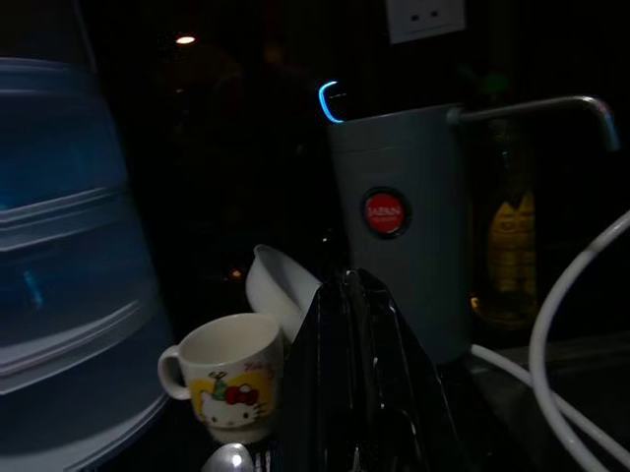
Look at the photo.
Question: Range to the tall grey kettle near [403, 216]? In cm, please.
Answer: 33.2 centimeters.

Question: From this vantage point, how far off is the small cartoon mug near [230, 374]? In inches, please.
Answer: 11.5 inches.

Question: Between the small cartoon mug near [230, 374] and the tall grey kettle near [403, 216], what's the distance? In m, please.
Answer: 0.183 meters.

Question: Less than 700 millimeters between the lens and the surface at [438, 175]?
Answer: Yep.

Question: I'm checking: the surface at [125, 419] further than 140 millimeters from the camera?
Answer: Yep.

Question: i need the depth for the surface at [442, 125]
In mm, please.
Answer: 315 millimeters.

